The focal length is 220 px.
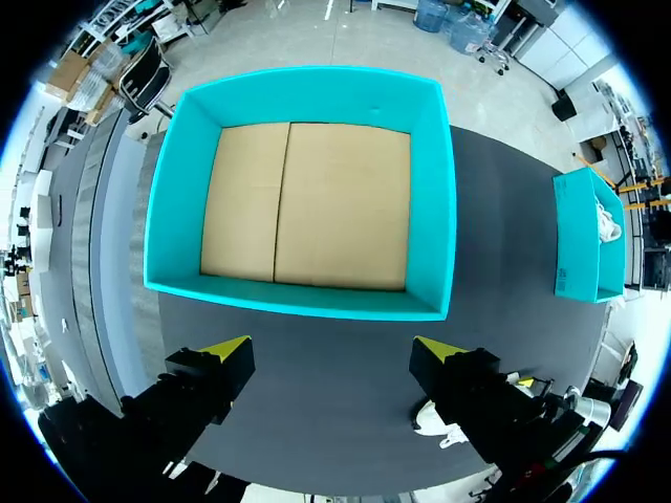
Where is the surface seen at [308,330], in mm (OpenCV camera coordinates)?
(-41, 121, 348)

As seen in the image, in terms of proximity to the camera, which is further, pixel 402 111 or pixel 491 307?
pixel 491 307

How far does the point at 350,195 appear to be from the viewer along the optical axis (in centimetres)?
33.9

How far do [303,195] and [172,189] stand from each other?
8.19 inches

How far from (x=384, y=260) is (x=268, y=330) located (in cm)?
22.3

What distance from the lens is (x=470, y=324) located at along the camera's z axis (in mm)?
340

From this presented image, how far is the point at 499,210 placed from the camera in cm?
33.5

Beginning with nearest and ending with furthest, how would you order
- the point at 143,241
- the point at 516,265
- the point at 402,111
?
the point at 402,111, the point at 516,265, the point at 143,241

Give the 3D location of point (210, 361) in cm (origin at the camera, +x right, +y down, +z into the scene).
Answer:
(-5.0, 4.3, 7.3)

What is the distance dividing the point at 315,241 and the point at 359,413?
33.6cm

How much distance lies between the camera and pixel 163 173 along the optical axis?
0.221m

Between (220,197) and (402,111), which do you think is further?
(220,197)

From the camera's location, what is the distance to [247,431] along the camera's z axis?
0.359m

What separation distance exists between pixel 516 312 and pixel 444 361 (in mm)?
437

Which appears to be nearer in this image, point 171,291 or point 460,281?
point 171,291

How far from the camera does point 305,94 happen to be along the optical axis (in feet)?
0.852

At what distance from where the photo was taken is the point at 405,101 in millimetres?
251

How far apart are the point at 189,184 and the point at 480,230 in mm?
505

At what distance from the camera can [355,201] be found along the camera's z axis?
339mm

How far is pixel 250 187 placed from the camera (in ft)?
1.114

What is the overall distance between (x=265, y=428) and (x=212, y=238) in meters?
0.408

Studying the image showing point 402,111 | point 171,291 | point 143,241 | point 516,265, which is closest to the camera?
point 171,291

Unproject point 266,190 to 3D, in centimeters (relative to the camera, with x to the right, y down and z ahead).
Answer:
(-10.9, -10.8, 33.8)
